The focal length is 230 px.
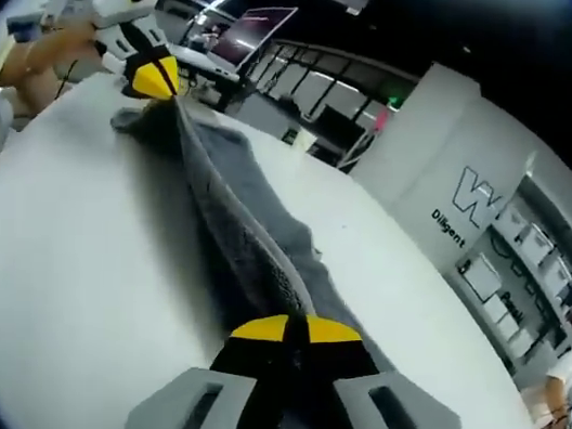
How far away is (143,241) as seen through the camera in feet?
0.542

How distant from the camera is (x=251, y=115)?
252.8 cm

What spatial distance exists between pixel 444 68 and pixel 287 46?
14.842 ft

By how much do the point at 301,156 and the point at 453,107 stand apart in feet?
7.916

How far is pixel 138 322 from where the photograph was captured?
0.372ft

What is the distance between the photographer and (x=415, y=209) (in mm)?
2348

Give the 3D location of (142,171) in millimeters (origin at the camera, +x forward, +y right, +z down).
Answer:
(228, -168, -49)

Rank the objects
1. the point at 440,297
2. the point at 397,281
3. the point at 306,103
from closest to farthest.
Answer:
the point at 397,281 → the point at 440,297 → the point at 306,103

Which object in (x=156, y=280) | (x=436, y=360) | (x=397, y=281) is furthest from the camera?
(x=397, y=281)

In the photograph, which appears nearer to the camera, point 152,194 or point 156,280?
point 156,280

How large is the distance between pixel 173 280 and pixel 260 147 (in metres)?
0.493

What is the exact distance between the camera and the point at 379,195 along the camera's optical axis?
2.548m

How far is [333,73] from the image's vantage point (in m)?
3.961

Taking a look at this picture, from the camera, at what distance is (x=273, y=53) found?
5342 millimetres

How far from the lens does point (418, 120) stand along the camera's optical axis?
222.7 cm

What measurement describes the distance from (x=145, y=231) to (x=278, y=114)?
231.0 centimetres

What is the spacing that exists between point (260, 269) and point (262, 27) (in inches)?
24.62

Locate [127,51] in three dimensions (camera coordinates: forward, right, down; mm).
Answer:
(151, -169, -171)

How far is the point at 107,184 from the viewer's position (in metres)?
0.177

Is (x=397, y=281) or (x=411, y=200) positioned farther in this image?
(x=411, y=200)

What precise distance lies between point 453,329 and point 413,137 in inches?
96.84

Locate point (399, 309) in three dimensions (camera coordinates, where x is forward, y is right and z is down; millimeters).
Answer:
(335, 193, 163)
